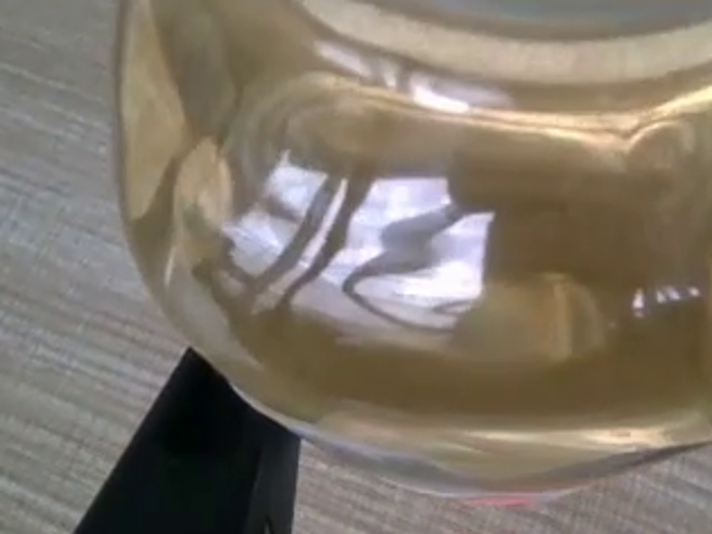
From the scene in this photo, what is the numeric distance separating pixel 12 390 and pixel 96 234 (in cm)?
4.4

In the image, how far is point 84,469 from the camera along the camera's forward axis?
186 millimetres

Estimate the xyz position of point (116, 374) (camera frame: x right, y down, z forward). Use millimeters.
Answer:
(-60, 27, 192)

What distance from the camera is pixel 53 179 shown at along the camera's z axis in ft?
0.690

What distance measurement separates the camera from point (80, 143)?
8.38 inches

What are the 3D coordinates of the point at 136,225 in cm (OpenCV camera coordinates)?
(-5.8, -1.1, 20.5)

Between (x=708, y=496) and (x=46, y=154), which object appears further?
(x=46, y=154)

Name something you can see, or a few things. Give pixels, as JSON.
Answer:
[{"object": "bottle", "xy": [545, 200]}]

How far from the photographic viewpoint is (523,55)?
0.207m

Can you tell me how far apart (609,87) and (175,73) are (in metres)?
0.124

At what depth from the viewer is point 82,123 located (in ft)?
0.705

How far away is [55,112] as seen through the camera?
21.7 cm

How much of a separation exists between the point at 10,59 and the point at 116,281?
0.078 meters

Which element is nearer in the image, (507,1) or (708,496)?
(708,496)

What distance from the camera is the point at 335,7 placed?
221 mm

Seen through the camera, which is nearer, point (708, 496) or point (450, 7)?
point (708, 496)

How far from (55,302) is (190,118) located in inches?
2.42

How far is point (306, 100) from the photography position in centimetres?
21.1
